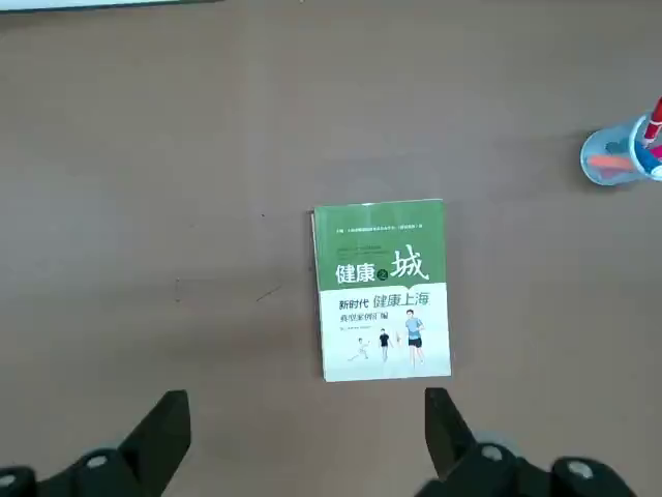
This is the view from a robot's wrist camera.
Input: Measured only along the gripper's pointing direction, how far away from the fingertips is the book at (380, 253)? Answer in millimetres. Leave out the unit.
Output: 388
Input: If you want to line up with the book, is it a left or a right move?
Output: right
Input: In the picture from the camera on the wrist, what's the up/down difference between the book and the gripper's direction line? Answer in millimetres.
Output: 6 up
